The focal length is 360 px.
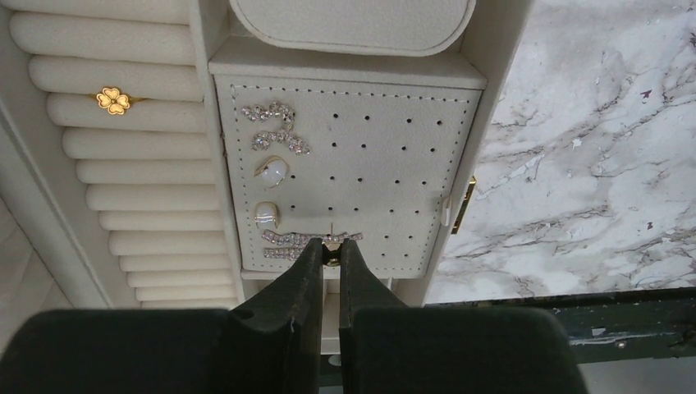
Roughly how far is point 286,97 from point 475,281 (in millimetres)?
270

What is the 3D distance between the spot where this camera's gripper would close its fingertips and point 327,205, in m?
0.020

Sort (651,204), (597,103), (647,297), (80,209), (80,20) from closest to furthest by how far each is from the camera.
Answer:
(80,20) < (80,209) < (597,103) < (651,204) < (647,297)

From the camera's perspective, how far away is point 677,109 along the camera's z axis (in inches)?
9.13

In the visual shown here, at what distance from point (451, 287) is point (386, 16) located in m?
0.278

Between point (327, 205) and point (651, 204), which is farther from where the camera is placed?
point (651, 204)

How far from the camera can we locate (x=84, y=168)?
14.6 centimetres

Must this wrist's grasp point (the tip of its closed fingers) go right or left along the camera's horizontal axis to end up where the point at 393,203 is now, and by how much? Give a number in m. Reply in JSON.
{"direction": "right", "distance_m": 0.026}

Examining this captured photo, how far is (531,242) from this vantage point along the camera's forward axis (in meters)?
0.302

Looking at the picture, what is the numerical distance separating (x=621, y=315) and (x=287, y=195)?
0.429 meters

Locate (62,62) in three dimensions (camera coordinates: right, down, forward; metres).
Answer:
(-0.100, -0.048, 0.122)

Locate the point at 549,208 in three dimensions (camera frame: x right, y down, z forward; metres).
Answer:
(0.156, 0.005, 0.279)

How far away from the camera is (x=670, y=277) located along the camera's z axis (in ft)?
1.155

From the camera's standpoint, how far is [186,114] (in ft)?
0.441

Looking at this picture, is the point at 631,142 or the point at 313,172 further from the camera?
the point at 631,142

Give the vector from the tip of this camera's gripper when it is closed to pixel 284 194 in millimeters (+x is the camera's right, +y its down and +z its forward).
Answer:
(-22, -22, 6)

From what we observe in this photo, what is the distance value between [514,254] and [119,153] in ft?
0.977

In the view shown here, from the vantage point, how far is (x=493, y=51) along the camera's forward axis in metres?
0.123

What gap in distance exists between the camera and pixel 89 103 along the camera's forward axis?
0.130 m

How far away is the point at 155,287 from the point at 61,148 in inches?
3.41

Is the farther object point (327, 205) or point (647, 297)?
point (647, 297)

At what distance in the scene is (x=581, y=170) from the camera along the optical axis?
0.257 m

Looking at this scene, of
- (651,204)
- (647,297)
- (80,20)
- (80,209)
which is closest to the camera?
(80,20)

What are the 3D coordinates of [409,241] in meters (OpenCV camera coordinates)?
(0.029, 0.020, 0.175)

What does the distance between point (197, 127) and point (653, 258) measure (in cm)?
40.3

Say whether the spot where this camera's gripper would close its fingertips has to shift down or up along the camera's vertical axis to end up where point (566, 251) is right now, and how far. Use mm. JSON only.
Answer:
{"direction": "down", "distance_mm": 26}

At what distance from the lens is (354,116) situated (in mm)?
134
